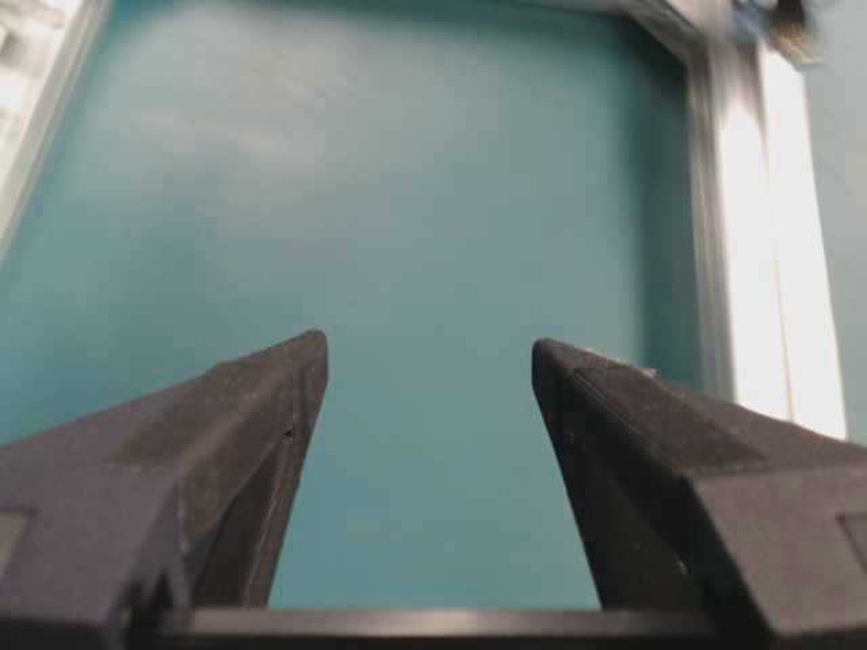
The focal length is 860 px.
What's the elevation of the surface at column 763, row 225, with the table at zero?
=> Its height is 2 cm.
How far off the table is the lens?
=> It's 26 cm up.
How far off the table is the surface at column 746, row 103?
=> Its height is 2 cm.
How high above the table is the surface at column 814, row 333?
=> It's 2 cm up.
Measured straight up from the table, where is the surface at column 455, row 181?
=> It's 0 cm up.
